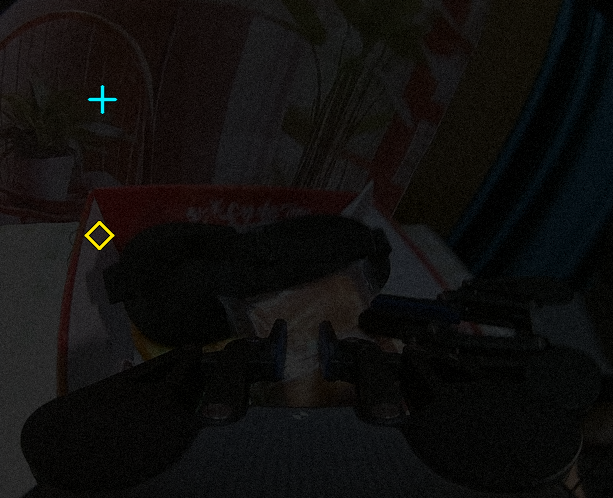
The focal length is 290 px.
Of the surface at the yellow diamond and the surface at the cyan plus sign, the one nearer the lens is the surface at the yellow diamond.
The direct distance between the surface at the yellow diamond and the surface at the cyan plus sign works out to 27.8 centimeters.
